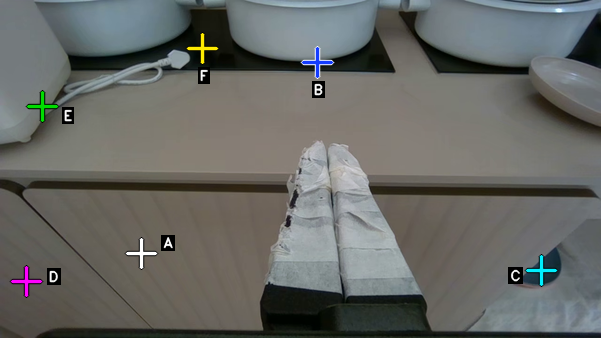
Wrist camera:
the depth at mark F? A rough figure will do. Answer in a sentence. Mark F has a depth from the camera of 624 millimeters.
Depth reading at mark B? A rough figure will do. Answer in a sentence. The range from the camera to mark B is 586 millimeters.
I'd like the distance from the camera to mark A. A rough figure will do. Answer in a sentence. In camera coordinates, mark A has a depth of 510 millimeters.
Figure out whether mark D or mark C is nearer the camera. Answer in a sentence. Mark C and mark D differ in depth, and the closer of them is mark D.
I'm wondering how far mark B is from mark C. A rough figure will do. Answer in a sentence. The actual distance between mark C and mark B is close to 722 millimeters.
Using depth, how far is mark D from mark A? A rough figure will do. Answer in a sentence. The vector from mark D to mark A has a length of 302 millimeters.
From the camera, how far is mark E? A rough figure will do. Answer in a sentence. Seen from the camera, mark E lies at a depth of 423 millimeters.
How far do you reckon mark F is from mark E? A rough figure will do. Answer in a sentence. As the crow flies, mark F to mark E is 304 millimeters.
